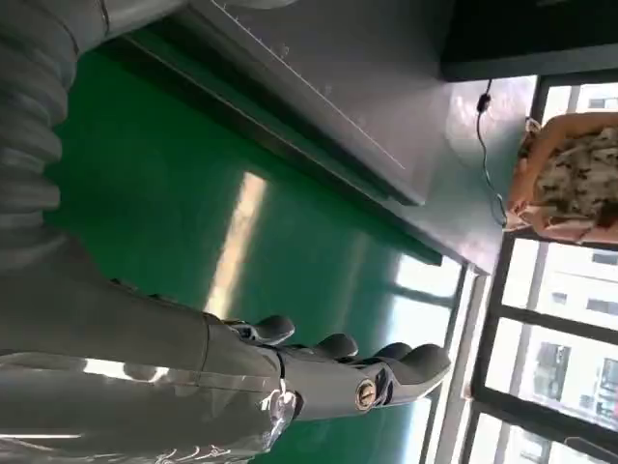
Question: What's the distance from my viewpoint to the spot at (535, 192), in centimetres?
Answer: ~104.2 cm.

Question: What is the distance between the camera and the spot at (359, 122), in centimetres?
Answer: ~33.5 cm.

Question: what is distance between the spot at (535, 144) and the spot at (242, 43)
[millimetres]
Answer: ~1049 mm.

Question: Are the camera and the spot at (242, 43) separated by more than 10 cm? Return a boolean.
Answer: True

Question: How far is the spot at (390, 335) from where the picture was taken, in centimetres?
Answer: ~57.0 cm.

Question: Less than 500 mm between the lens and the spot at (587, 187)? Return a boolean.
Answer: False

